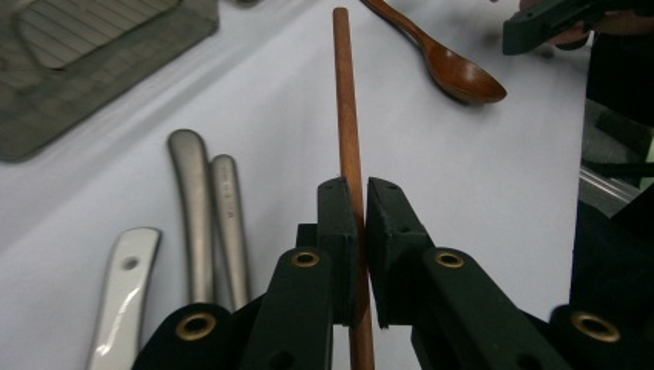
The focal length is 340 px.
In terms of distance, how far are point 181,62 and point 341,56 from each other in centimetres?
11.4

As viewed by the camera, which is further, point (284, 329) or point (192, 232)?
point (192, 232)

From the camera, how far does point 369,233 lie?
9.3cm

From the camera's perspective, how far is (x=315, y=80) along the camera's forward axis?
22.0 centimetres

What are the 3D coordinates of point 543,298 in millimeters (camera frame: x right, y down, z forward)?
(111, 58, 168)

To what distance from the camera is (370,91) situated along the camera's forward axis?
22.5cm

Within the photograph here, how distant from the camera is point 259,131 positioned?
0.190 m

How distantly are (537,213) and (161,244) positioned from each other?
20.5 centimetres

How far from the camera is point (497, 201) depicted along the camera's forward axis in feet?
0.644

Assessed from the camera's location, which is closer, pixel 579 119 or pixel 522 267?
pixel 522 267

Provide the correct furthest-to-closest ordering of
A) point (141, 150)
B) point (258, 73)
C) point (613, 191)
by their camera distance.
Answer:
point (613, 191), point (258, 73), point (141, 150)

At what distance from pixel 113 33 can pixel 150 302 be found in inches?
5.04

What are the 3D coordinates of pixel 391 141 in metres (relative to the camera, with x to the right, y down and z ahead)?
(0.040, -0.026, 0.205)

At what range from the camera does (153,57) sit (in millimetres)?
190

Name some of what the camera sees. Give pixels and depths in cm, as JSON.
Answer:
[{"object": "white handle", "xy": [122, 284], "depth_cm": 12.5}, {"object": "brown chopstick", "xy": [349, 116], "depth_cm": 12.8}]

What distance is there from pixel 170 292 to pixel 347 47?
13.2 centimetres

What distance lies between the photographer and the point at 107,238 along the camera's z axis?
14.4 centimetres

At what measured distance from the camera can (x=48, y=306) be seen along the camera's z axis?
4.99 inches
